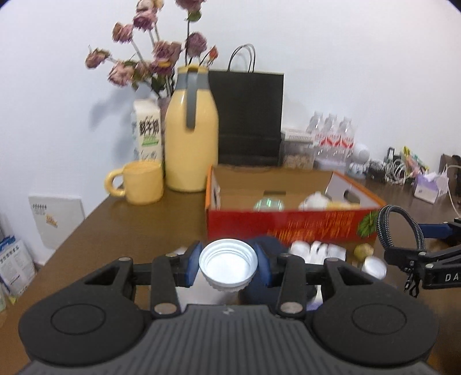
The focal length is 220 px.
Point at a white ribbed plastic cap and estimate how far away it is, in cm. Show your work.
Position in the image: (228, 265)
Opposite edges: (214, 288), (239, 240)
Span in the image = √((239 − 214)² + (288 − 240)²) = 54 px
Actual span ≈ 3.3 cm
Depth = focal length × actual span / span in the image = 220 × 3.3 / 54 = 13.4 cm
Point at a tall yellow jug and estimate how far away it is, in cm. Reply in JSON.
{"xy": [192, 135], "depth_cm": 47.8}
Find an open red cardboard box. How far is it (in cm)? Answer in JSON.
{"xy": [288, 228], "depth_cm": 31.1}
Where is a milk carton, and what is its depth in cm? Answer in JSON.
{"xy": [146, 130], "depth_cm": 55.2}
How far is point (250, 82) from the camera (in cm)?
57.2
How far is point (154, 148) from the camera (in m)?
0.582
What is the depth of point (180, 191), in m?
0.526
